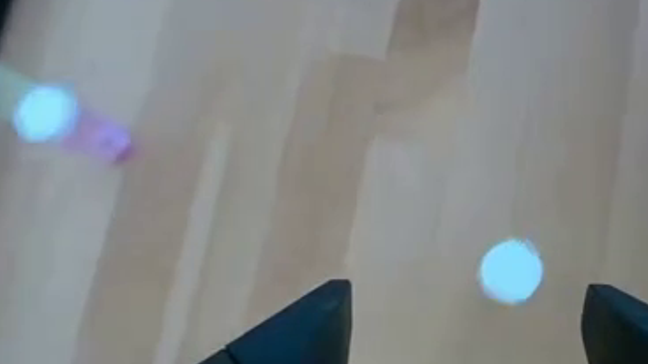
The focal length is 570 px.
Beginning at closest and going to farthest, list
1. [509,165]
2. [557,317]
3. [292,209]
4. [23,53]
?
[557,317] < [509,165] < [292,209] < [23,53]

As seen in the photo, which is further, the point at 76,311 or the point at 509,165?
the point at 76,311

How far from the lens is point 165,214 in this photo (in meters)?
0.35

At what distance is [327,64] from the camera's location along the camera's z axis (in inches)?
13.69

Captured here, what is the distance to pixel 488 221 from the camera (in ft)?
1.01

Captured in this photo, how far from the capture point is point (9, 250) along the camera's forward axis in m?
0.37

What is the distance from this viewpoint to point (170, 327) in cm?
33.6

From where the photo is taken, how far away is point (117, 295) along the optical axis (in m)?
0.35

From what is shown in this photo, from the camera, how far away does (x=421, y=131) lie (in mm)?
326

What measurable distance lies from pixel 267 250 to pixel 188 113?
0.10 metres

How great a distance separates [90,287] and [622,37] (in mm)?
340

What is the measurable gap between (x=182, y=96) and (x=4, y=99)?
0.297 feet

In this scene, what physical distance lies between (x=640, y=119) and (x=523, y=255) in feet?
0.41

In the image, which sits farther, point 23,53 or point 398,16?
point 23,53

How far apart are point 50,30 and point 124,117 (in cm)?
7.9

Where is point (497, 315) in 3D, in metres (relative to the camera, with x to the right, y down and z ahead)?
(0.094, 0.072, 0.296)

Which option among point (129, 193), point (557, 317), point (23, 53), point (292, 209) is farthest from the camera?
point (23, 53)

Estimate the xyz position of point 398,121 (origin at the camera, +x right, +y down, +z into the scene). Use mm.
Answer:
(44, -35, 331)

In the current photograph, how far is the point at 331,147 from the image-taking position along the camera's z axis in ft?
1.10

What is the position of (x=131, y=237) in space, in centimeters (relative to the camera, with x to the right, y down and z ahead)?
(-11.0, 3.3, 35.3)

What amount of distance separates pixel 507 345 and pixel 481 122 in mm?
125

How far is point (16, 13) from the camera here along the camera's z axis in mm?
402

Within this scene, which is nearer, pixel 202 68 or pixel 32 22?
pixel 202 68
